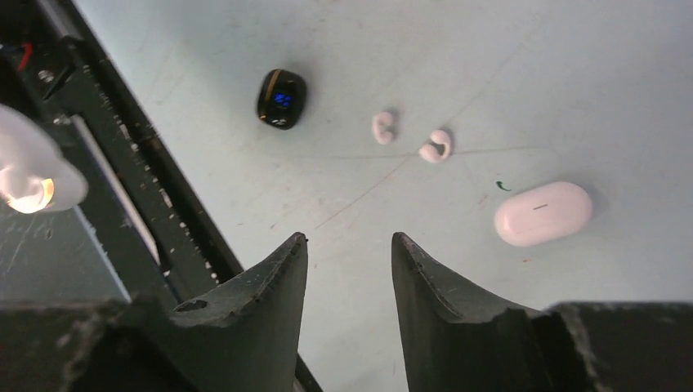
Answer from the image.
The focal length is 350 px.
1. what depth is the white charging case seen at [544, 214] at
It's about 0.255 m away.
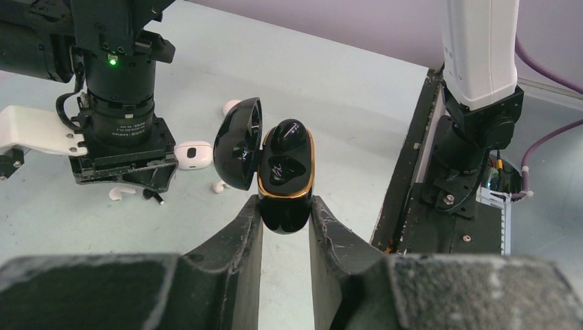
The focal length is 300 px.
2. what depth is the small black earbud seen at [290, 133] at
It's about 0.131 m away.
